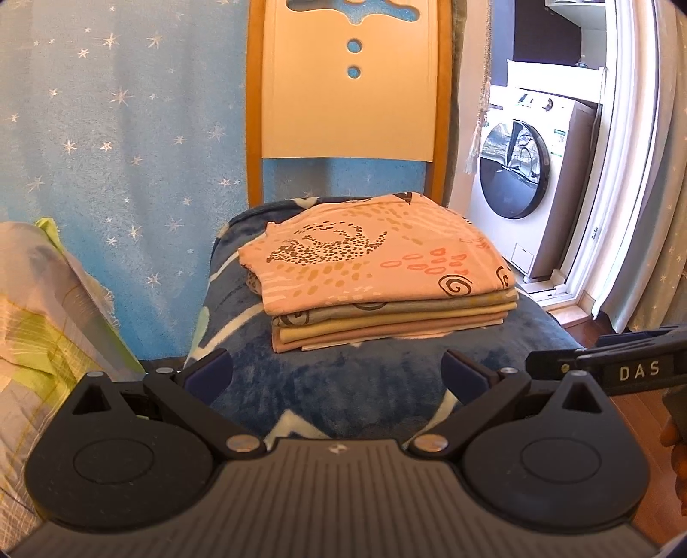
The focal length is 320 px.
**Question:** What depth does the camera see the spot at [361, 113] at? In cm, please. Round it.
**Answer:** Approx. 52 cm

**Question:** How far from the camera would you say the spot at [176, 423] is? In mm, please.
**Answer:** Approx. 68 mm

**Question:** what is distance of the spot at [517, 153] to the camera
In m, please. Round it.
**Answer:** Approx. 1.18 m

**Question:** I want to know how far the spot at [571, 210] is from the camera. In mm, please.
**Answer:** Approx. 1068 mm

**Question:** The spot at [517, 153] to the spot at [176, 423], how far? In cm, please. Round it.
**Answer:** Approx. 150 cm

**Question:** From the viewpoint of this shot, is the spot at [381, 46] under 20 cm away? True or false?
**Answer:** False

